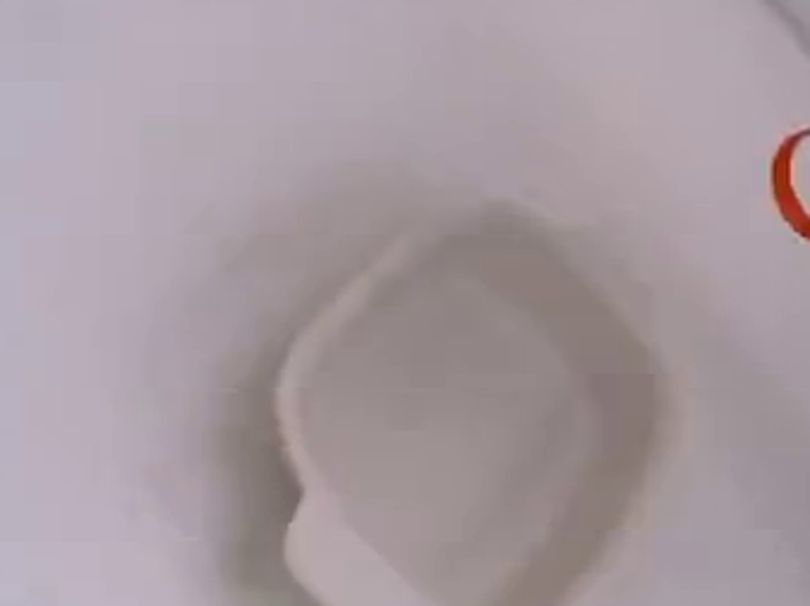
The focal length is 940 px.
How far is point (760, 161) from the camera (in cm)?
70.3
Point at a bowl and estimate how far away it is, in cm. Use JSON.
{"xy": [286, 432], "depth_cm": 29.8}
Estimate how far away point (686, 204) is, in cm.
60.0
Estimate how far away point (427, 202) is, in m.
0.45
